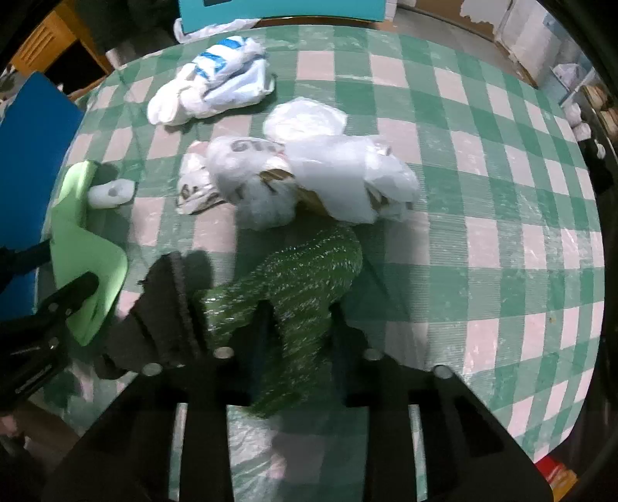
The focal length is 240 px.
(1) The surface at <133, 255> and the green-checkered tablecloth at <502, 231>: distance?
Solution: 274 millimeters.
(2) I want to know how far the green-checkered tablecloth at <502, 231> is from the camera.
Solution: 131 millimeters.
(3) quick check: the surface at <332, 245> or the surface at <133, 255> closer to cam?
Solution: The surface at <332, 245>.
(4) Determine whether the surface at <131, 226> or the surface at <189, 83> is closer to the camera.
Solution: The surface at <189, 83>.
(5) Distance from camera to the surface at <313, 149>: does it exceed 170 millimeters? Write 1 for yes and 0 for no.
Solution: 0
(6) What distance separates the surface at <373, 62> from the camera?
Solution: 154 millimeters.
(7) what is distance of the surface at <335, 52> to the camera
Solution: 156 millimeters.
